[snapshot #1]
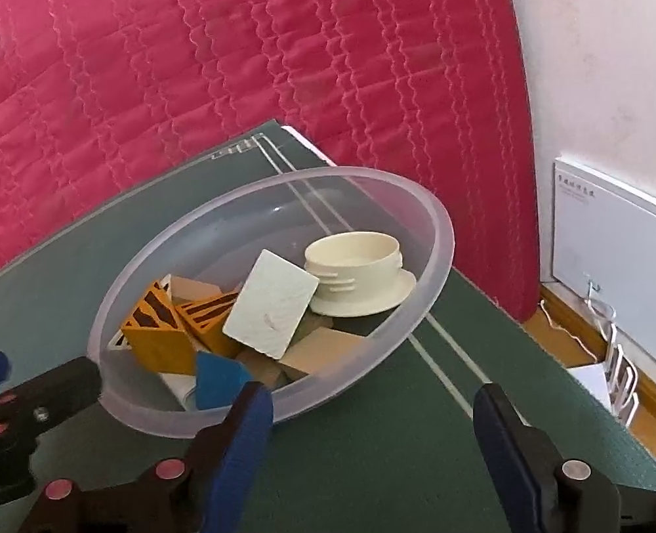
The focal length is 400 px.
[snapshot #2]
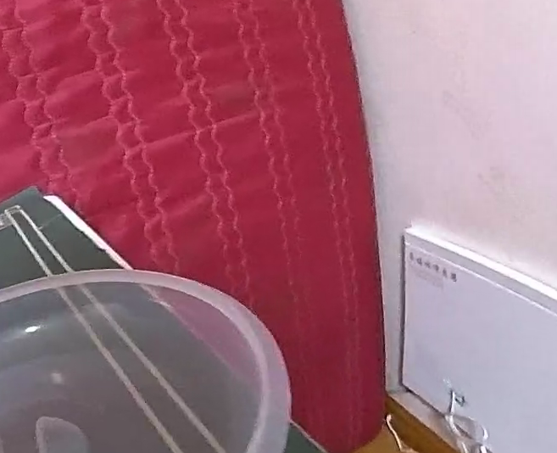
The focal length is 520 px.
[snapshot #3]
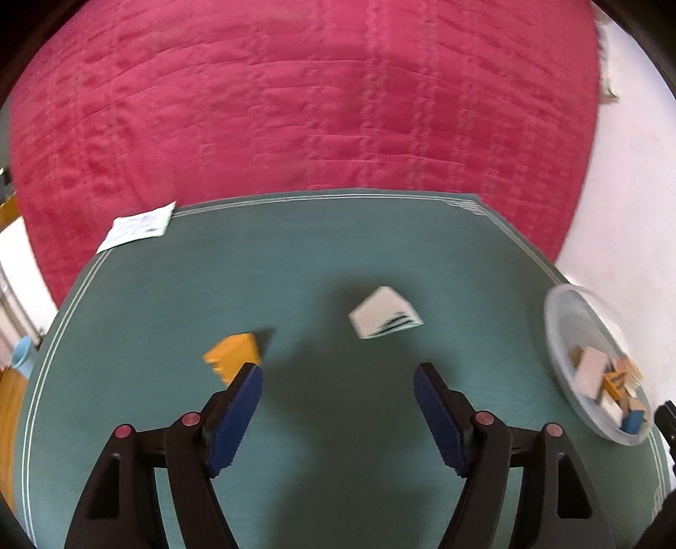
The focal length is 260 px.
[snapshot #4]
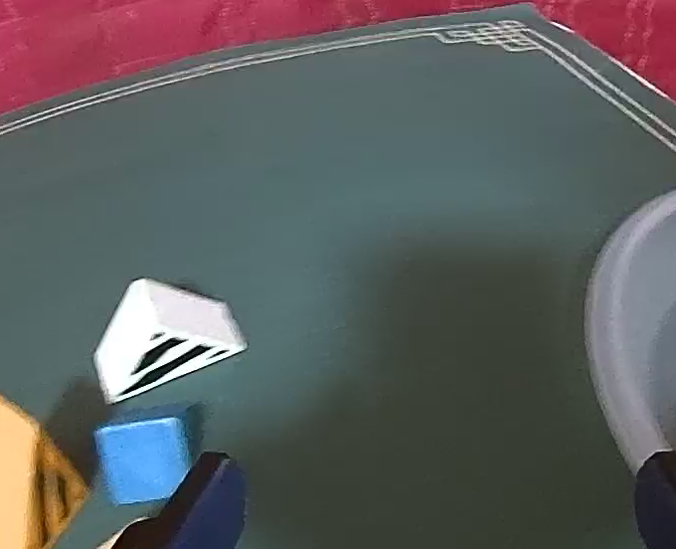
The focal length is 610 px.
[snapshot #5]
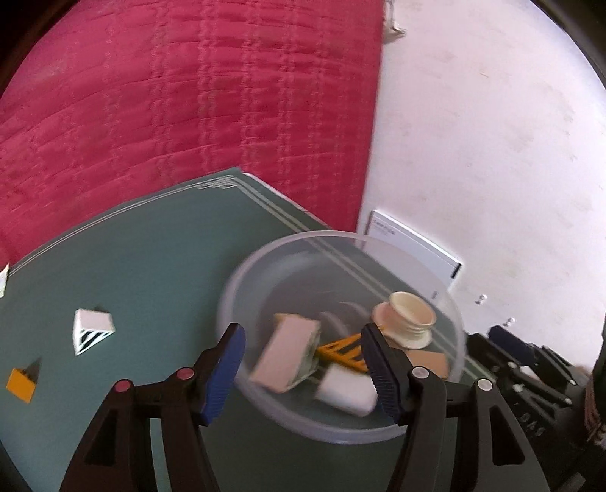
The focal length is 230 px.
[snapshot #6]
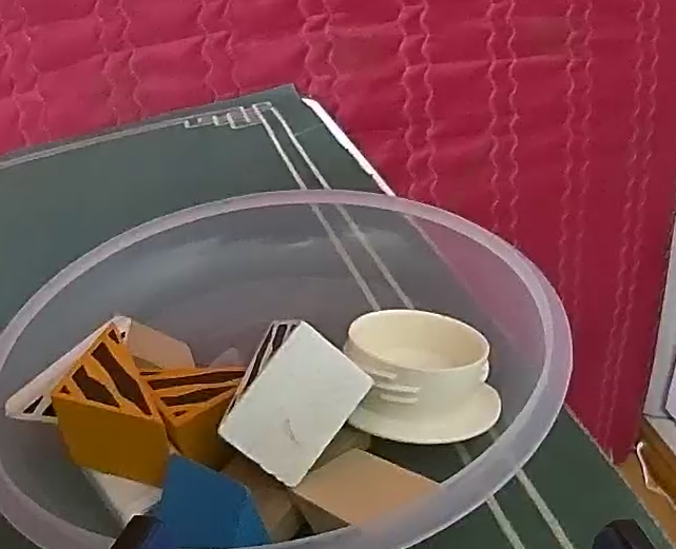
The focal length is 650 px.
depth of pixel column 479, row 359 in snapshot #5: 13.1 centimeters.
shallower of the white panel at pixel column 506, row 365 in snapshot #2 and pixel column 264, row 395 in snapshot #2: Pixel column 264, row 395 in snapshot #2.
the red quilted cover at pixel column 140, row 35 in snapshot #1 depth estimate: 50.0 centimeters.
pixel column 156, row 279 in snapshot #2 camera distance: 26.3 centimeters.
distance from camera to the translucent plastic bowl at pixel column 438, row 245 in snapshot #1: 19.2 centimeters.
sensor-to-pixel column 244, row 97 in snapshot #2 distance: 70.9 centimeters.
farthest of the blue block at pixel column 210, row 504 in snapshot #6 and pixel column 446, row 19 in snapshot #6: Pixel column 446, row 19 in snapshot #6.
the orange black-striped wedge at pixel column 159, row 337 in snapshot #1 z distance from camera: 17.9 centimeters.
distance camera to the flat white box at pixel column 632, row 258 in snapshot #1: 61.6 centimeters.
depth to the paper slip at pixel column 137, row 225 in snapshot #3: 34.5 centimeters.
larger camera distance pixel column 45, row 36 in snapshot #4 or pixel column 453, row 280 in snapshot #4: Pixel column 45, row 36 in snapshot #4.
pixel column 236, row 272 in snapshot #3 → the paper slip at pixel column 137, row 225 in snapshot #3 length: 26.6 centimeters.
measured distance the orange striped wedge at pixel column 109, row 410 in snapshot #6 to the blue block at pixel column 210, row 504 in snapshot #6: 4.4 centimeters.
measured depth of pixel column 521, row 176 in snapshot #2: 65.3 centimeters.
